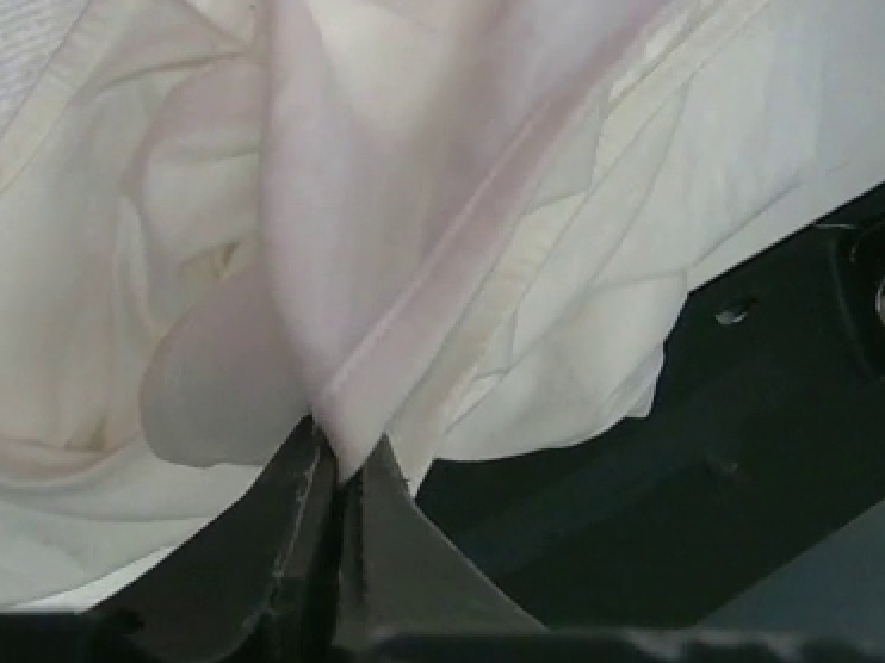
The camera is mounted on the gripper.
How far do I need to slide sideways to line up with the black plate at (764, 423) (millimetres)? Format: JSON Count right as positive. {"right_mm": 167}
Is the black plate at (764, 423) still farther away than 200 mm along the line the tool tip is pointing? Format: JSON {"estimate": false}
